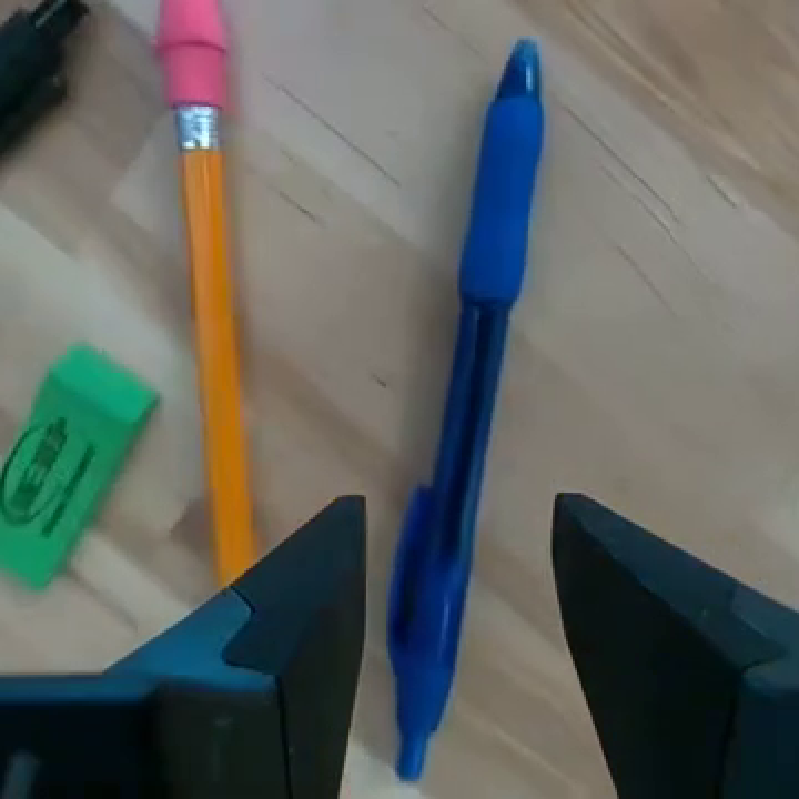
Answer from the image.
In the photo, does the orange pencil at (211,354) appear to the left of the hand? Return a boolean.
true
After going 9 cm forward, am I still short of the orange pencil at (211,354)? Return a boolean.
false
